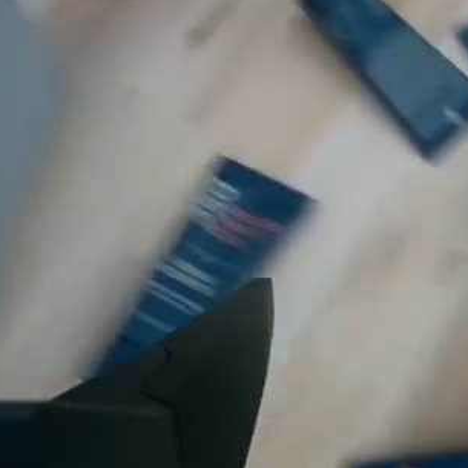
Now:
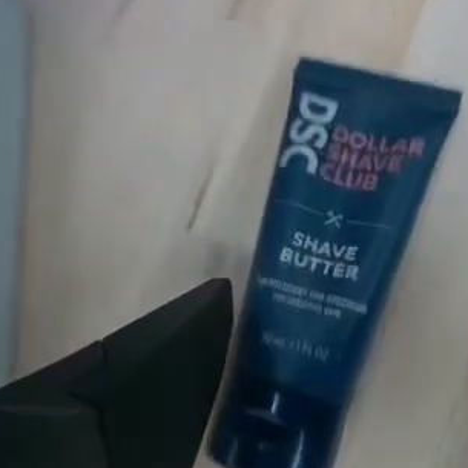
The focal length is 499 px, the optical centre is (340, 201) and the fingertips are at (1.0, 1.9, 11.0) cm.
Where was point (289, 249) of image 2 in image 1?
[173, 265]
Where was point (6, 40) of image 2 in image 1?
[48, 102]
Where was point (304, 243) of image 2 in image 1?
[184, 264]
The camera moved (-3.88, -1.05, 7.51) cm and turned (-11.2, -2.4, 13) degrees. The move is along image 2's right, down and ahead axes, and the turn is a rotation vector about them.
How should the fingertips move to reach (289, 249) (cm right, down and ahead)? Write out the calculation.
Same point in image 1: (173, 265)
Lens distortion: small
Corrected for the turn = (173, 265) rotated by (11.2, 2.4, -13) degrees = (205, 200)
Shift in x = 205 - 289 = -84 px
Pixels from centre = 205 - 340 = -135 px
Depth = (focal length * move right - pixels from centre * move ahead) / shift = (499 * (-3.88) - (-135) * 7.51) / (-84) = (-1936.12 - (-1013.85)) / (-84) = -922.27 / (-84) = 11.0 cm
Right of the camera = (x - centre x) * depth / focal length = (289 - 340) * 11.0 / 499 = -1.1 cm
Down from the camera = (y - centre y) * depth / focal length = (249 - 201) * 11.0 / 499 = 1.1 cm
From the fingertips = (right, down, depth) - fingertips = (-1.1, 1.1, 11.0) - (1.0, 1.9, 11.0) = (-2.1, -0.8, 0.0) cm
Would closing now pinch that exact spot? maybe
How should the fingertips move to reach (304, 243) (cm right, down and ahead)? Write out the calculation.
Same point in image 1: (184, 264)
Lens distortion: small
Corrected for the turn = (184, 264) rotated by (11.2, 2.4, -13) degrees = (215, 197)
Shift in x = 215 - 304 = -89 px
Pixels from centre = 215 - 340 = -125 px
Depth = (focal length * move right - pixels from centre * move ahead) / shift = (499 * (-3.88) - (-125) * 7.51) / (-89) = (-1936.12 - (-938.75)) / (-89) = -997.37 / (-89) = 11.2 cm
Right of the camera = (x - centre x) * depth / focal length = (304 - 340) * 11.2 / 499 = -0.8 cm
Down from the camera = (y - centre y) * depth / focal length = (243 - 201) * 11.2 / 499 = 0.9 cm
From the fingertips = (right, down, depth) - fingertips = (-0.8, 0.9, 11.2) - (1.0, 1.9, 11.0) = (-1.8, -1.0, 0.2) cm
Would closing now pinch that exact spot? maybe
